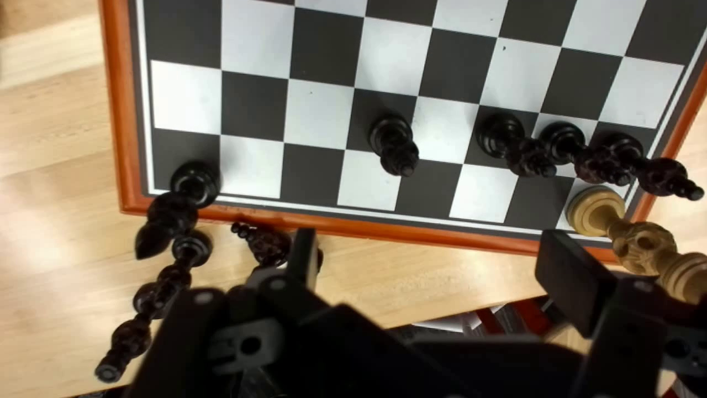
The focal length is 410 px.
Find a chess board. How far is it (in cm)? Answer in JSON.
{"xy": [392, 55], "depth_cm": 23.9}
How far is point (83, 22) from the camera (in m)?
0.243
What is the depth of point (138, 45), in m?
0.233
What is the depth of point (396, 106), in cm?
25.2
